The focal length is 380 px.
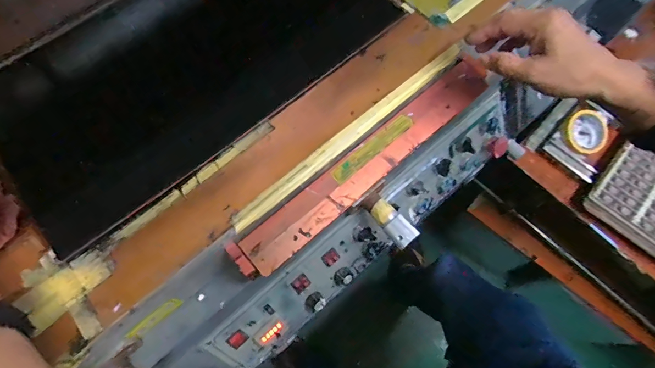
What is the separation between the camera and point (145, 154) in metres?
0.677

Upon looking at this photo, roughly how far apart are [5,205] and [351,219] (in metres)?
0.422

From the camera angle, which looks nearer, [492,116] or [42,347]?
[42,347]

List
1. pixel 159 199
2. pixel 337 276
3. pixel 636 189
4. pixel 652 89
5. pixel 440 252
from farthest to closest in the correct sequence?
1. pixel 440 252
2. pixel 636 189
3. pixel 337 276
4. pixel 159 199
5. pixel 652 89

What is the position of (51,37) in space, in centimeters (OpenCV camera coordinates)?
(-42.1, -22.3, 57.6)

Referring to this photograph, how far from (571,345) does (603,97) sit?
894mm

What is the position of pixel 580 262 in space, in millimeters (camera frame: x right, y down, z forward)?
(651, 201, 970)

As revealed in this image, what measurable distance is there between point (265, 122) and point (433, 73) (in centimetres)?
22.5

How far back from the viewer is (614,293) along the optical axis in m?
0.953

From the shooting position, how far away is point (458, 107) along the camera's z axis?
0.479 m

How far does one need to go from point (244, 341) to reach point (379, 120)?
0.370 metres

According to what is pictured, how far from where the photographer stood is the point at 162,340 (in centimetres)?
44.7

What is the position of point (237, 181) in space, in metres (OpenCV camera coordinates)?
(-0.104, -0.003, 0.437)

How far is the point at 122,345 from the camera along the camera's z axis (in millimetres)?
414

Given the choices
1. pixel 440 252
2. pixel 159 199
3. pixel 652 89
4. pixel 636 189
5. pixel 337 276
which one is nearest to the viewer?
pixel 652 89

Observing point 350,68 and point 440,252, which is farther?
point 440,252

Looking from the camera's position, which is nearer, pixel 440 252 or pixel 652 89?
pixel 652 89

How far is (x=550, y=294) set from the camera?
1.048m

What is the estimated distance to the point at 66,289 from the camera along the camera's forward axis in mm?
397

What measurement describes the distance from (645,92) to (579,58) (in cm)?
6.7

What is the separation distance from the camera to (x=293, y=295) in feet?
1.866

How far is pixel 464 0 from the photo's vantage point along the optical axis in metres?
0.494

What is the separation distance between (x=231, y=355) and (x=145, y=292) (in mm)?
211
